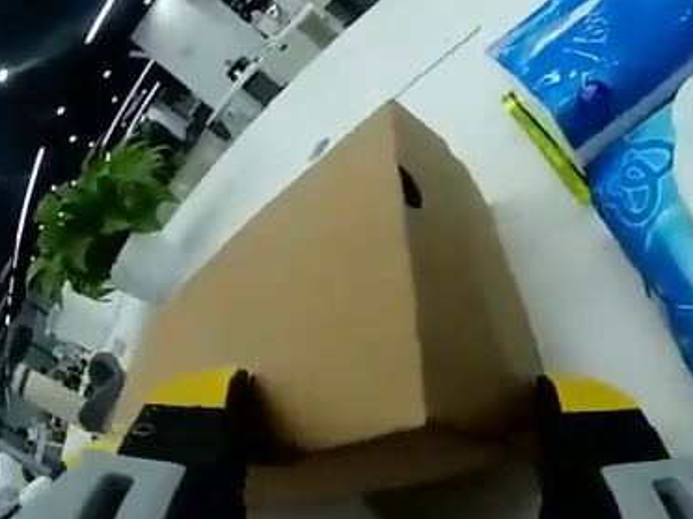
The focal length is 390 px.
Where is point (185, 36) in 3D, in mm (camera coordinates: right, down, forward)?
(-2349, -3010, 4506)

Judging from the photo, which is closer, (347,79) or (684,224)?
(684,224)

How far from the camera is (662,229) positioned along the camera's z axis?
9.2 cm

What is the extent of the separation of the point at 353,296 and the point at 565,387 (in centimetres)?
6.8

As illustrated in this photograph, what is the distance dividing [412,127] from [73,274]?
76.2cm

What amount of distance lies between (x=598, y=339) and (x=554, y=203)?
8.3cm

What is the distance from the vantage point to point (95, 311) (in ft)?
3.956

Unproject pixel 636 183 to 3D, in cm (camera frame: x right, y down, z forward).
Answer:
(9.9, -2.3, 10.6)

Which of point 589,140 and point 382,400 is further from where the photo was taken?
point 589,140

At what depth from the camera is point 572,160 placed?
17.3cm

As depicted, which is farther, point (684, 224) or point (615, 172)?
point (615, 172)

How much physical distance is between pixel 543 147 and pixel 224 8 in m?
5.993

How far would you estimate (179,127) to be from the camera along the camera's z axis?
5456 mm

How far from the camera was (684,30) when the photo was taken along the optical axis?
10.6 cm

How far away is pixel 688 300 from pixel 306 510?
0.737 feet

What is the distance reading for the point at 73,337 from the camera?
3.941 ft

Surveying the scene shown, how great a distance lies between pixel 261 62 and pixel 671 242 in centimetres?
325.3

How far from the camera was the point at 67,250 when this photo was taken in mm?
591

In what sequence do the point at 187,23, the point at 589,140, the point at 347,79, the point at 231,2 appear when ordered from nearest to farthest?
the point at 589,140
the point at 347,79
the point at 187,23
the point at 231,2

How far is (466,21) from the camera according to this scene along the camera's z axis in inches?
15.16

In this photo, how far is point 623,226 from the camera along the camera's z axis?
11.0 centimetres

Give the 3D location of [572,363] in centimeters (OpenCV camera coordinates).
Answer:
(9.3, 4.7, 14.1)

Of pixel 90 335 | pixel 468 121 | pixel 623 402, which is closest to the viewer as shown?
pixel 623 402
